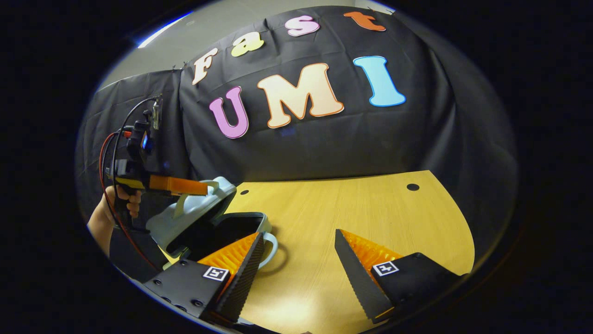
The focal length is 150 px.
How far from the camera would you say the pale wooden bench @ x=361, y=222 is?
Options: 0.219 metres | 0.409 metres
0.409 metres
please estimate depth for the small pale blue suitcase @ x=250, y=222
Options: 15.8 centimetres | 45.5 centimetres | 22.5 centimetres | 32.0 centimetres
45.5 centimetres
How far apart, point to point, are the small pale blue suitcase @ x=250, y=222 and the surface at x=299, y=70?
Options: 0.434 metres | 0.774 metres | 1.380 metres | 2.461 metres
0.774 metres
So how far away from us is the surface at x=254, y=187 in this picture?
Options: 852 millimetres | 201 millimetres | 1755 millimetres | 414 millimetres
852 millimetres
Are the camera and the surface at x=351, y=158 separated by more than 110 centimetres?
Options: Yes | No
No
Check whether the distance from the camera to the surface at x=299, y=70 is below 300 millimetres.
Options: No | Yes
No
